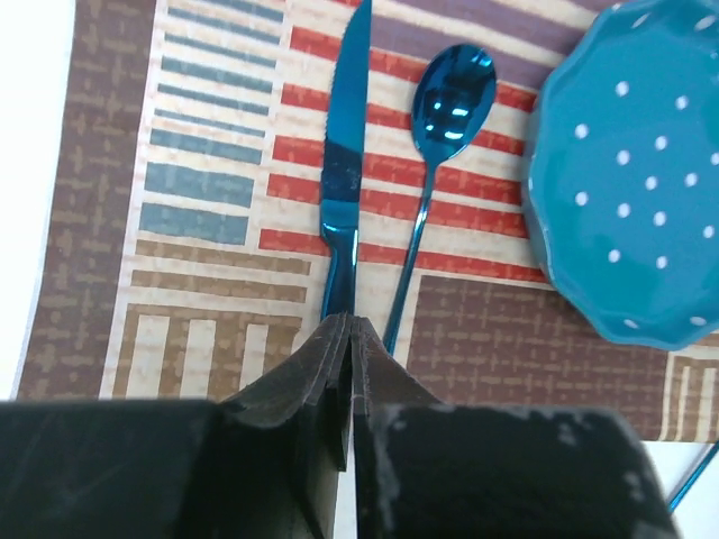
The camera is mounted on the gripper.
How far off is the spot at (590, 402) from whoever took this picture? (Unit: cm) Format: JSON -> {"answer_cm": 26.7}
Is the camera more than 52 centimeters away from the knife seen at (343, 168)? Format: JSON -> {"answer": false}
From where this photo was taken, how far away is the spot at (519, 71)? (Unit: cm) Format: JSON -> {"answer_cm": 23.5}
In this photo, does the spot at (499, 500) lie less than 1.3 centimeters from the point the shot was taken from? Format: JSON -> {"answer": false}
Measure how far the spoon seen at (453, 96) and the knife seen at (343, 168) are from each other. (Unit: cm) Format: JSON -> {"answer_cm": 6.2}
